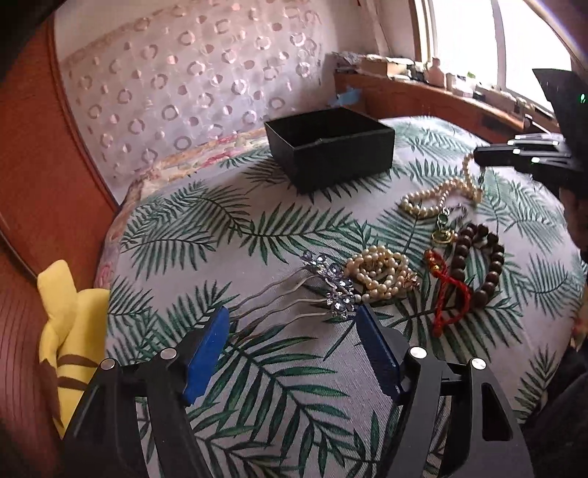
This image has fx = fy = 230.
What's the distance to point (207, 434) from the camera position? 10.2 centimeters
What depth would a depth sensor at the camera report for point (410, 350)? 7.0 centimeters
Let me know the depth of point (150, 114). 137.4 centimeters
